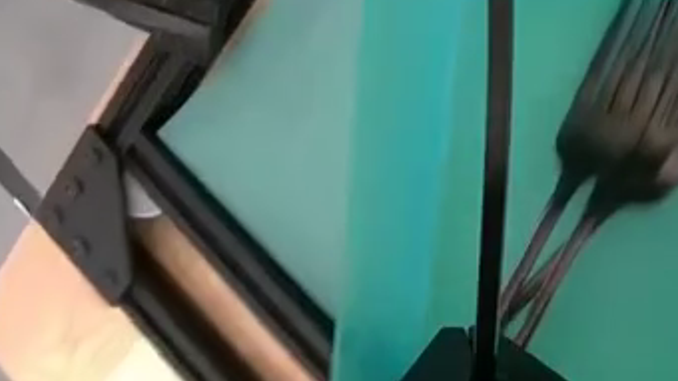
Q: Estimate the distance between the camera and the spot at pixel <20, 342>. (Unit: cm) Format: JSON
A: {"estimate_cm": 36.6}
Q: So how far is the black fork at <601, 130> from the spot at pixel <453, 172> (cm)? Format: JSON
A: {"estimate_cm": 5.7}
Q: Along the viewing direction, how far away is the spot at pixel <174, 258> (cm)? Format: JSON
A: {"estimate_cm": 30.0}
